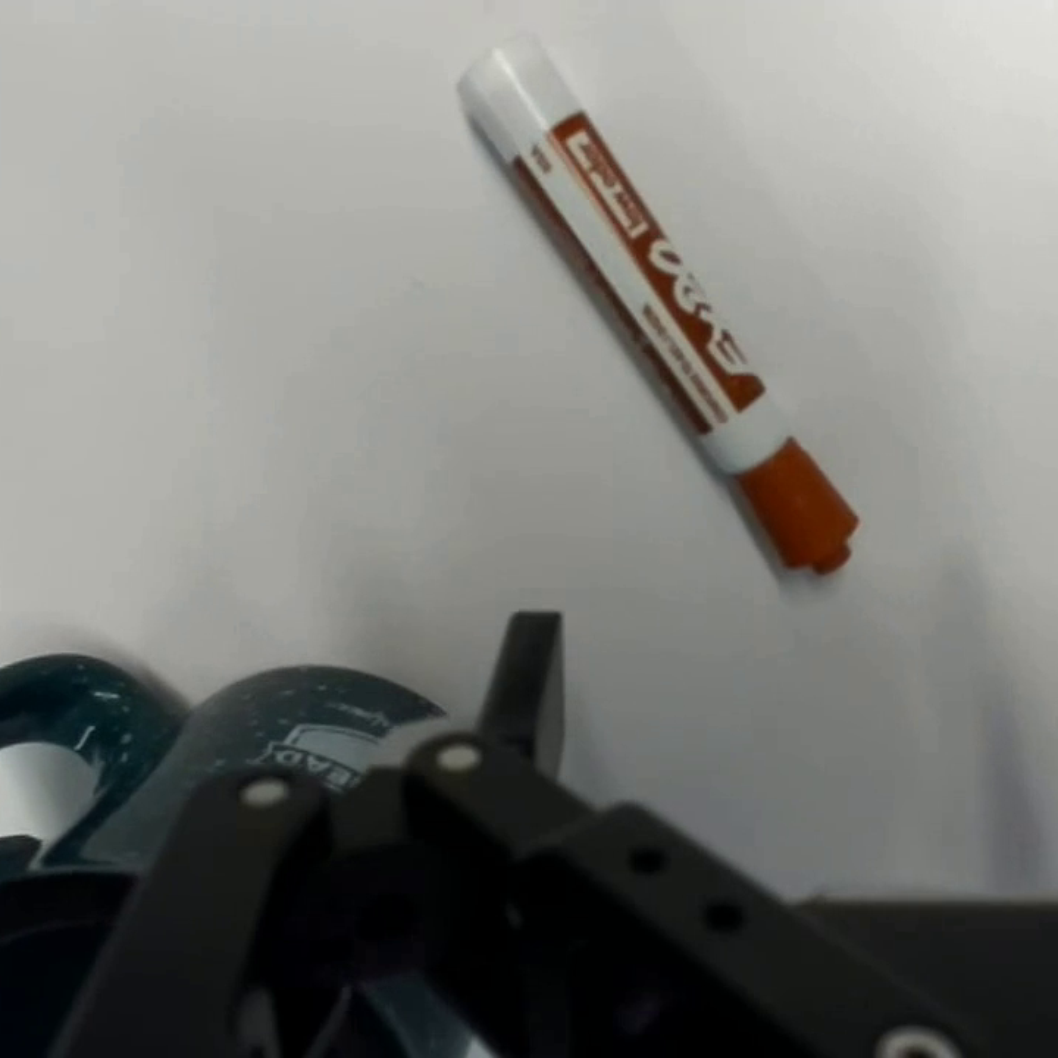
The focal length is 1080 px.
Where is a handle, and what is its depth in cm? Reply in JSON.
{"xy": [58, 700], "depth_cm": 24.8}
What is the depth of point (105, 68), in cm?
22.2
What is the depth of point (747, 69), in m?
0.209
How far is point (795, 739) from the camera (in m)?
0.251
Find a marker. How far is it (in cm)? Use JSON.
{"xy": [528, 115], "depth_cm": 21.3}
